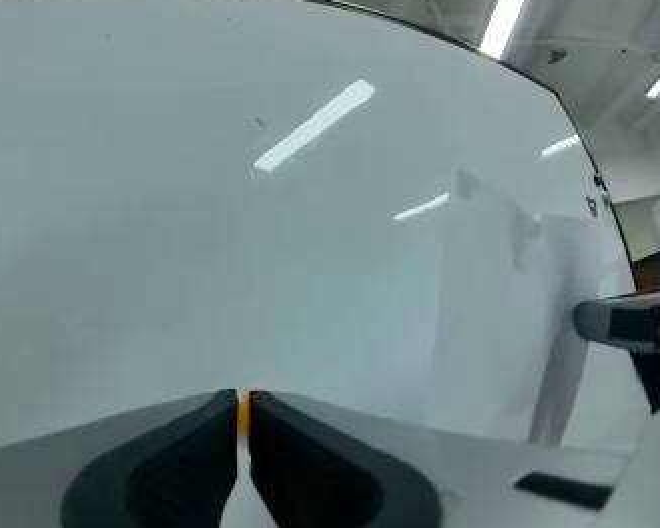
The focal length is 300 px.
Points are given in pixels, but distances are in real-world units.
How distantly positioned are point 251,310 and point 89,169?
0.550 ft

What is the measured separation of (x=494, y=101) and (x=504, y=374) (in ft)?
1.402

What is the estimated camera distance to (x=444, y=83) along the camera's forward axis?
0.414 m

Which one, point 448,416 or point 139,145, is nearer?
point 139,145

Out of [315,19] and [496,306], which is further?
[315,19]

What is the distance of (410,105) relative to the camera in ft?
1.159

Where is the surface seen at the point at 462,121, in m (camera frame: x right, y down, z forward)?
(0.187, -0.187, 0.392)

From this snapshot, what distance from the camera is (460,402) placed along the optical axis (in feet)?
0.836

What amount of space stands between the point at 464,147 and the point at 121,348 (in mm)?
419

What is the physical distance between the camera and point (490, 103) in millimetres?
458

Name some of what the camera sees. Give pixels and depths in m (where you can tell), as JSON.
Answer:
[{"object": "paper", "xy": [516, 312], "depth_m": 0.319}, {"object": "orange magnet", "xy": [243, 416]}]

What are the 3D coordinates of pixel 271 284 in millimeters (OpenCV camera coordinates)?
(-41, 15, 213)

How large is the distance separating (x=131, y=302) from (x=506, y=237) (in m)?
0.383

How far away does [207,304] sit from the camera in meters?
0.190

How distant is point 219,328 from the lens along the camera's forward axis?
0.189 meters

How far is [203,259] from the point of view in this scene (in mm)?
197

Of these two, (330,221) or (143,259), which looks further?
(330,221)

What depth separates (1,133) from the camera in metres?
0.145
